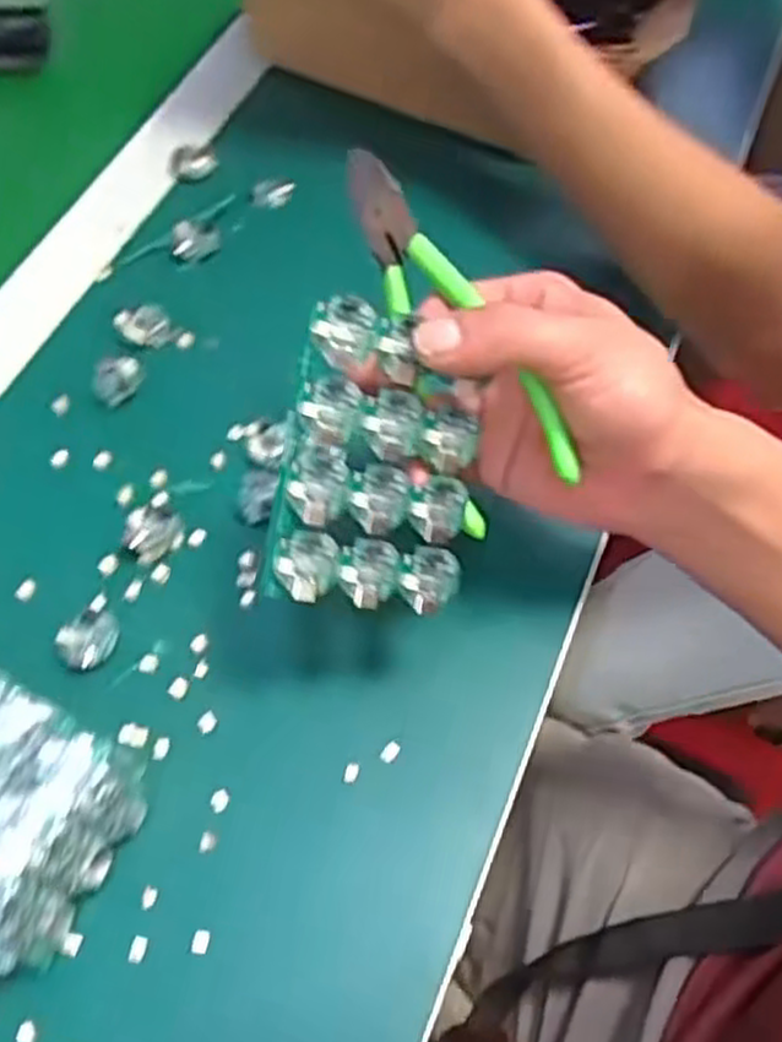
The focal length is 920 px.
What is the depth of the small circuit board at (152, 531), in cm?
41.7
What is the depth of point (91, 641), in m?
0.387
